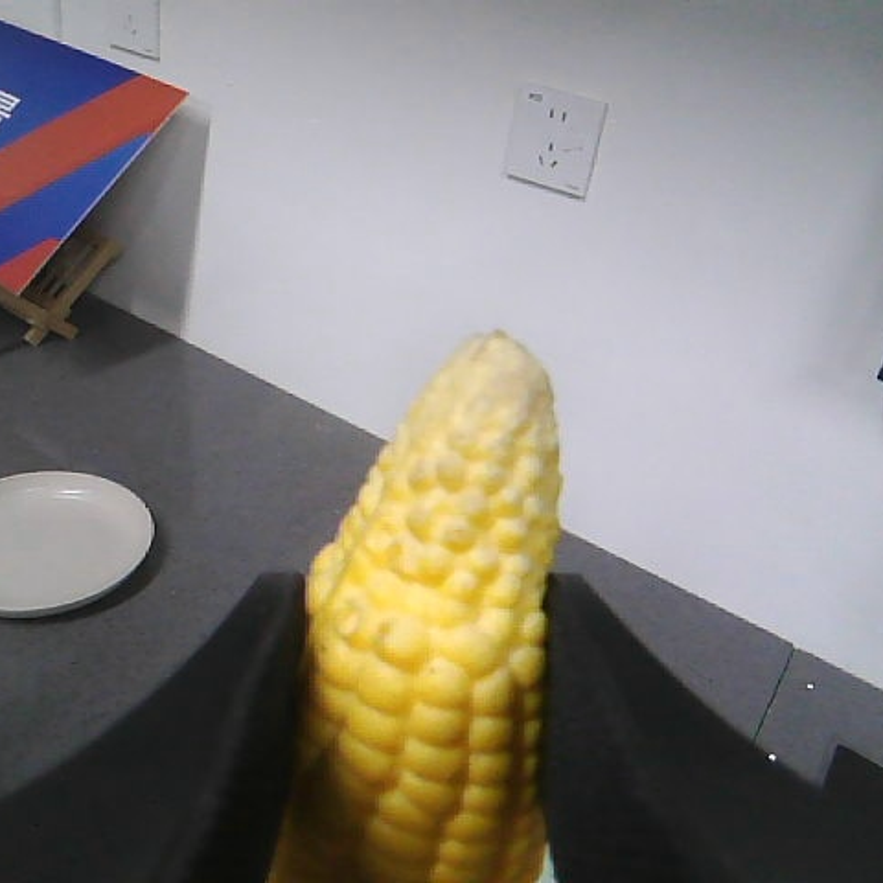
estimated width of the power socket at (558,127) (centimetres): 8.8
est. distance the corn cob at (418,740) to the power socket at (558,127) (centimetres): 83.3
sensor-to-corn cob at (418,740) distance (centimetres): 9.1
